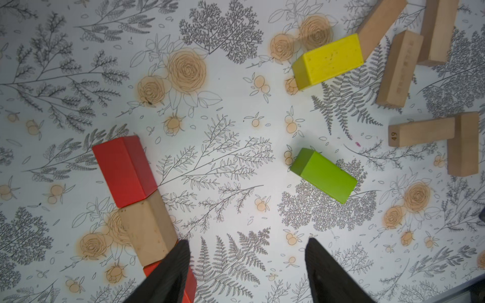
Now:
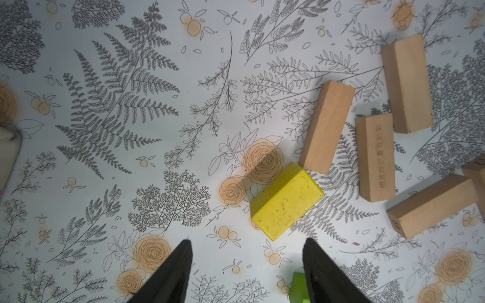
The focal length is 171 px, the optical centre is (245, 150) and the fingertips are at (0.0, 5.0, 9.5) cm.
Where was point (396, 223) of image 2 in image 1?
[395, 133]
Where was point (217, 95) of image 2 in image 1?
out of view
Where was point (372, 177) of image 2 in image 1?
[394, 81]
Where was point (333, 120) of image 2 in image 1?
[383, 19]
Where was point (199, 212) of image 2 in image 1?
[246, 51]
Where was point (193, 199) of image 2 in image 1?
[246, 37]
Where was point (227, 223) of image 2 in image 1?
[266, 75]
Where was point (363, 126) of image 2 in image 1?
[401, 38]
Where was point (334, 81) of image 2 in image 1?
out of view
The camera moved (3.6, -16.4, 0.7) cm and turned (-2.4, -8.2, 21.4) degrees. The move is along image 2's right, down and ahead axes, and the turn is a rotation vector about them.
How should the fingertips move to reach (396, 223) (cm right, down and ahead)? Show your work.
In image 1: (395, 133)
Lens distortion: small
With the camera's turn undone = (395, 133) rotated by (2.4, 8.2, -21.4) degrees = (425, 55)
Parallax in y = 55 - 223 = -168 px
Pixels from centre = 55 - 150 = -95 px
Depth = (focal length * move down - pixels from centre * move ahead) / parallax = (171 * (-16.4) - (-95) * 0.7) / (-168) = (-2804.4 - (-66.5)) / (-168) = -2737.9 / (-168) = 16.3 cm
Right of the camera ≈ 14.6 cm
Down from the camera ≈ 6.5 cm
Offset = (right, down, depth) - fingertips = (14.6, 6.5, 16.3) - (0.0, 5.0, 9.5) = (14.6, 1.5, 6.8) cm
Between the fingers? no
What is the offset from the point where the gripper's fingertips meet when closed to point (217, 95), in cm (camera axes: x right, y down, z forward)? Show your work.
In image 1: out of view, so can't triangulate
Depth ≈ 15.8 cm
Right of the camera ≈ -2.6 cm
Down from the camera ≈ -4.8 cm
Offset = (right, down, depth) - fingertips = (-2.6, -4.8, 15.8) - (0.0, 5.0, 9.5) = (-2.6, -9.8, 6.3) cm
Between the fingers? no
